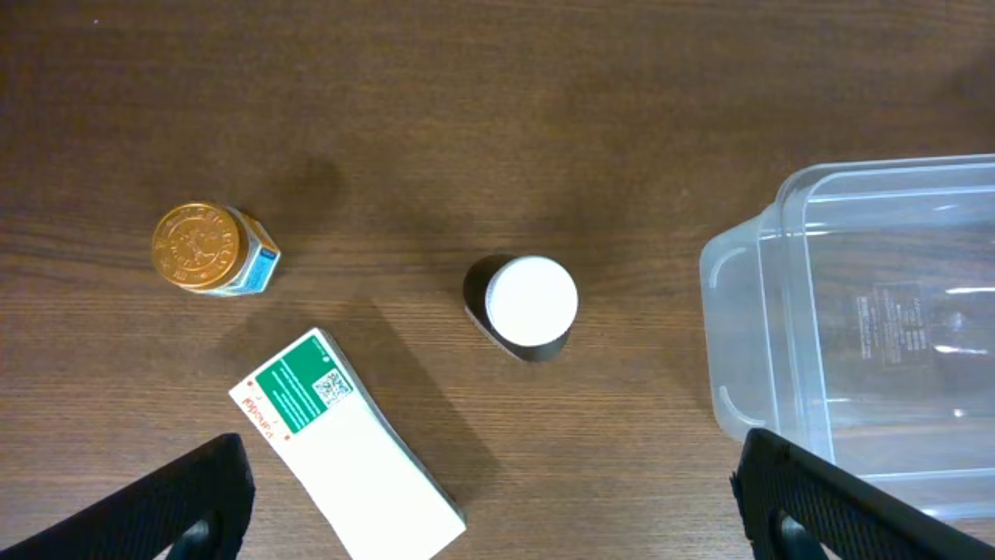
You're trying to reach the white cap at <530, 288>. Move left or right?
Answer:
right
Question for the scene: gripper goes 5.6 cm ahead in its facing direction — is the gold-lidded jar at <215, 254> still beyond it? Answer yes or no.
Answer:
yes
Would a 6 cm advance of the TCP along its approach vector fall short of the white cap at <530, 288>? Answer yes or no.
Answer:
yes
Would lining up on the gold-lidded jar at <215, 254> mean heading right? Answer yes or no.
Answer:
no
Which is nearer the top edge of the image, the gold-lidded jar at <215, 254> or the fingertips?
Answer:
the gold-lidded jar at <215, 254>
